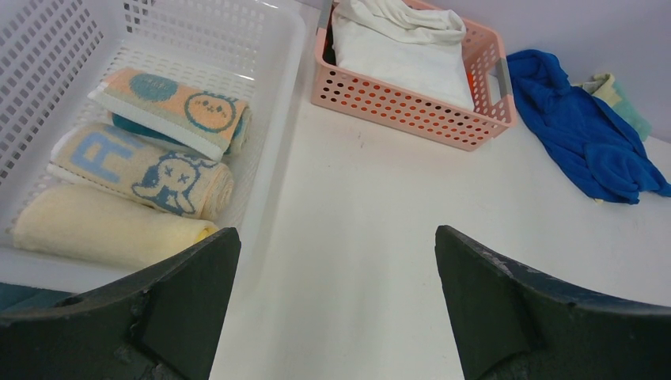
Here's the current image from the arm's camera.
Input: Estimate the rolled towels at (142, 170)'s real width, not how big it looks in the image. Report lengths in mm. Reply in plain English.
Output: The rolled towels at (142, 170) is roughly 54 mm across.
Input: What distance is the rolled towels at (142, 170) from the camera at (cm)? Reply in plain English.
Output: From where the picture was taken, the rolled towels at (142, 170) is about 30.1 cm away.
